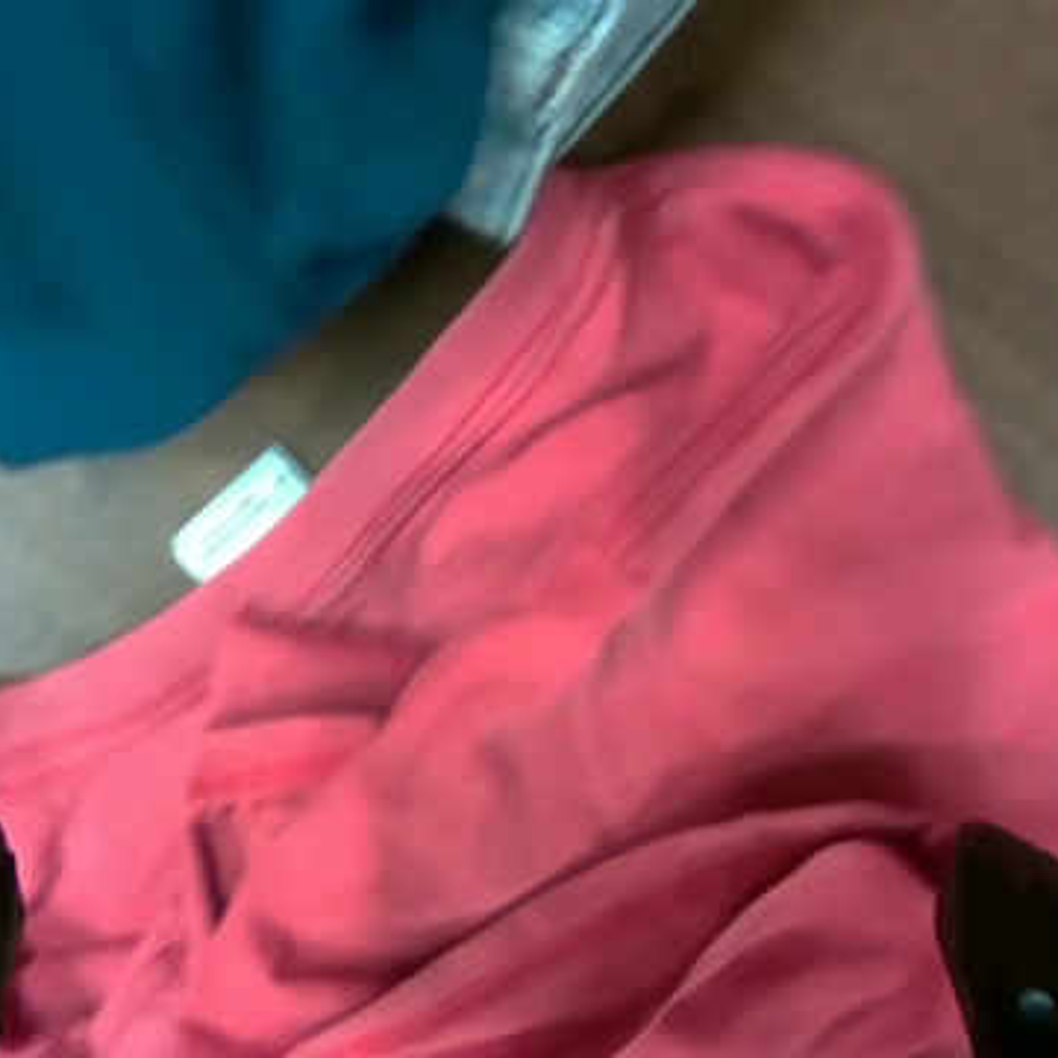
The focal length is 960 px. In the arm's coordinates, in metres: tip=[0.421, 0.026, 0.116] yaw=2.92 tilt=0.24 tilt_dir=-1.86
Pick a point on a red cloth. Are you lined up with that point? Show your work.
Red cloth: pixel (506, 789)
Spot straight below the gripper: (473, 567)
Gap right in the image ≈ 0.008 m
Gap up in the image ≈ -0.049 m
Image right, in the arm's axes = (cos(yaw), sin(yaw)) = (cos(2.92), sin(2.92)) = (-0.976, 0.220)
Image up, in the arm's axes = (-sin(yaw), cos(yaw)) = (-0.220, -0.976)
Move = gap right × image right + gap up × image up = 0.008 × (-0.976, 0.220) + (-0.049) × (-0.220, -0.976) = (0.003, 0.050) m
New position = tip + move = (0.421, 0.026) + (0.003, 0.050) = (0.424, 0.076) m
Distance to move = √(0.003² + 0.050²) = 0.050 m
Lined up (within 0.02 m)? 0.050 ≥ 0.02, so no
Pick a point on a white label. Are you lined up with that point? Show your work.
White label: pixel (260, 498)
Spot straight below the gripper: (473, 567)
Gap right in the image ≈ -0.048 m
Gap up in the image ≈ 0.014 m
Image right, in the arm's axes = (cos(yaw), sin(yaw)) = (cos(2.92), sin(2.92)) = (-0.976, 0.220)
Image up, in the arm's axes = (-sin(yaw), cos(yaw)) = (-0.220, -0.976)
Move = gap right × image right + gap up × image up = -0.048 × (-0.976, 0.220) + 0.014 × (-0.220, -0.976) = (0.044, -0.024) m
New position = tip + move = (0.421, 0.026) + (0.044, -0.024) = (0.465, 0.002) m
Distance to move = √(0.044² + (-0.024)²) = 0.050 m
Lined up (within 0.02 m)? 0.050 ≥ 0.02, so no
